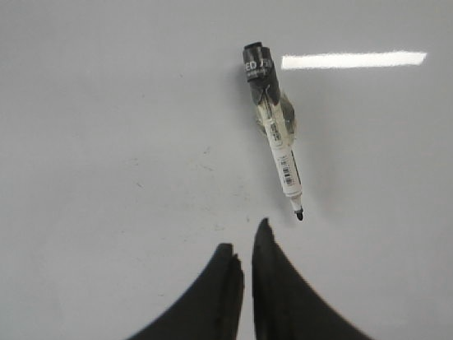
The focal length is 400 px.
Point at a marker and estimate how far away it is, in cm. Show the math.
Location: (275, 110)
Opposite edges: (257, 42), (301, 220)
Size in pixels = sqrt((301 - 257)^2 + (220 - 42)^2) = 183 px
True size: about 13.7 cm
Depth = focal length * true size / size in pixels = 400 * 13.7 / 183 = 29.9 cm
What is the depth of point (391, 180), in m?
0.325
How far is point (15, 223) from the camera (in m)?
0.332
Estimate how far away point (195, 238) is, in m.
0.337
